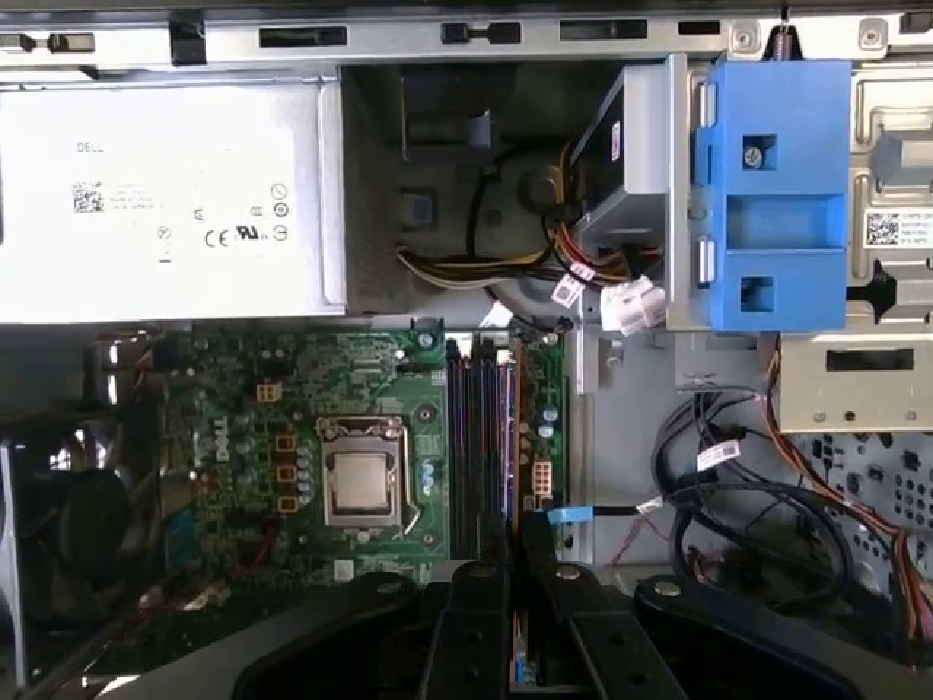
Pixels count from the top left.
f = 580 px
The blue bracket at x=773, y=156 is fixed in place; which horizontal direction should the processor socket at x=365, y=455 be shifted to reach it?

right

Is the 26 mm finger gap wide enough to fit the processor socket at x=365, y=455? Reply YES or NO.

NO

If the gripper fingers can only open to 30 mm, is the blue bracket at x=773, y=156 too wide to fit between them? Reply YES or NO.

YES

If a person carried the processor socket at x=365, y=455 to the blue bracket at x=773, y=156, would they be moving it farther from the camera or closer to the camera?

closer

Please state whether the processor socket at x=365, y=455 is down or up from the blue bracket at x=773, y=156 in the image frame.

down

